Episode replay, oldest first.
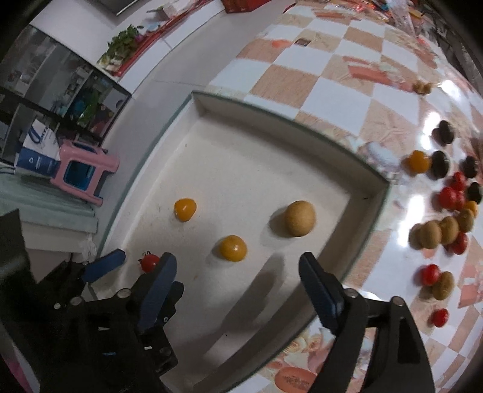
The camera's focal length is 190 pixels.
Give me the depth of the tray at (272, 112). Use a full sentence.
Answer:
By my estimate, the tray at (272, 112) is 5 inches from the camera.
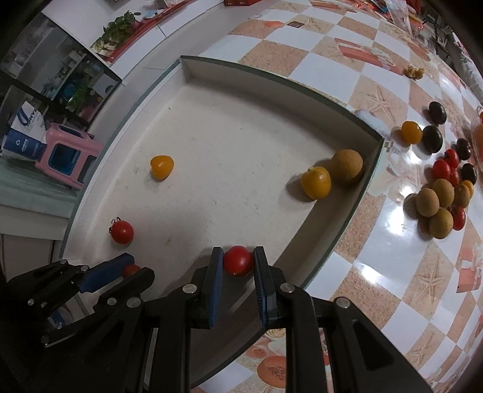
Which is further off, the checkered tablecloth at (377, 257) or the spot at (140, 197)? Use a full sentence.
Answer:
Comparing the spot at (140, 197) and the checkered tablecloth at (377, 257), the more distant object is the spot at (140, 197).
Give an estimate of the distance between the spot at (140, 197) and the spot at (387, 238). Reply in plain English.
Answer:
Straight-line distance, the spot at (140, 197) to the spot at (387, 238): 9 inches.
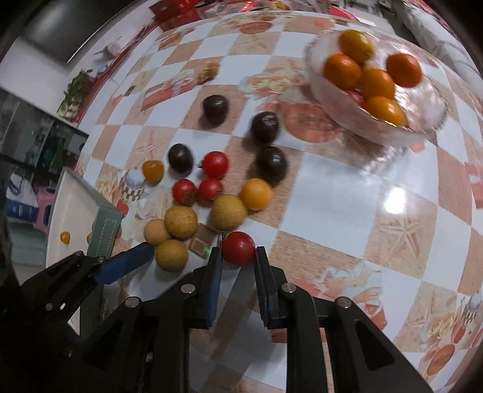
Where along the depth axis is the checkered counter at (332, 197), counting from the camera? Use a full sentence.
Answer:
Relative to the camera, the checkered counter at (332, 197) sits at a depth of 5 inches.
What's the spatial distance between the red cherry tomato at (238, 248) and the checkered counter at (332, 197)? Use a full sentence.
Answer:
Between the red cherry tomato at (238, 248) and the checkered counter at (332, 197), the distance is 3 inches.
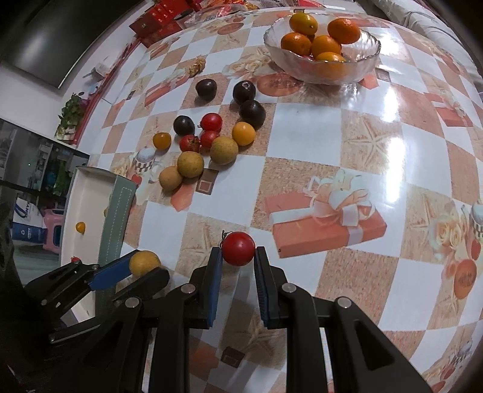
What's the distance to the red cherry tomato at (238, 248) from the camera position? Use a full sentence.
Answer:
By my estimate, the red cherry tomato at (238, 248) is 5 inches from the camera.
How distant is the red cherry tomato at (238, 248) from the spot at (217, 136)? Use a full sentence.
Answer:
The red cherry tomato at (238, 248) lies at a distance from the spot at (217, 136) of about 4 inches.
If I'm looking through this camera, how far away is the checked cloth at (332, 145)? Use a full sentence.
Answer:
From the lens, the checked cloth at (332, 145) is about 6 inches away.
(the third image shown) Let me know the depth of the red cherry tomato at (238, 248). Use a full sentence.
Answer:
The image puts the red cherry tomato at (238, 248) at a depth of 5 inches.
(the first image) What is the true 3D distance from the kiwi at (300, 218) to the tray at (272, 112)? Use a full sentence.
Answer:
Taking depth into account, the kiwi at (300, 218) and the tray at (272, 112) are 3 inches apart.
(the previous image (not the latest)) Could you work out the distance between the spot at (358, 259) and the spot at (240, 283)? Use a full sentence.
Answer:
As the crow flies, the spot at (358, 259) to the spot at (240, 283) is 4 inches.
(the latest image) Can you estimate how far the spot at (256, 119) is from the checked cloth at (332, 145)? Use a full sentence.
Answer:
The 3D distance between the checked cloth at (332, 145) and the spot at (256, 119) comes to 3 inches.
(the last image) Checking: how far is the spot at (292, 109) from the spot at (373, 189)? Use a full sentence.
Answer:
The spot at (292, 109) and the spot at (373, 189) are 4 inches apart.
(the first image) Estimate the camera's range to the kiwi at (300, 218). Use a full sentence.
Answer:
Looking through the camera, the kiwi at (300, 218) is about 5 inches away.
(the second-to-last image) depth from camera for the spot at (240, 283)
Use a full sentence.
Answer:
By my estimate, the spot at (240, 283) is 5 inches from the camera.
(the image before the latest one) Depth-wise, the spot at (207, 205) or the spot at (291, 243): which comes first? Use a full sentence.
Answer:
Between the spot at (207, 205) and the spot at (291, 243), the lens is nearest to the spot at (291, 243).
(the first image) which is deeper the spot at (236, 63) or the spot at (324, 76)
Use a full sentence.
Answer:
From the camera's viewpoint, the farther of the spot at (236, 63) and the spot at (324, 76) is the spot at (236, 63).
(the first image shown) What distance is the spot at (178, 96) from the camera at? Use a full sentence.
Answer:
Looking through the camera, the spot at (178, 96) is about 41 inches away.
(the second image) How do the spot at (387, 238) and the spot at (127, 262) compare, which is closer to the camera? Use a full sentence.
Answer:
Of the spot at (387, 238) and the spot at (127, 262), the shallower in depth is the spot at (387, 238).
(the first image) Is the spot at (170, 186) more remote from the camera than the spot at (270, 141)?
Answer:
Yep.
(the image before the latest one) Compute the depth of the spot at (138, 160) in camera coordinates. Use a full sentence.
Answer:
By my estimate, the spot at (138, 160) is 8 inches from the camera.
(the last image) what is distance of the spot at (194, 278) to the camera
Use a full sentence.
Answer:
The depth at the spot at (194, 278) is 4 inches.
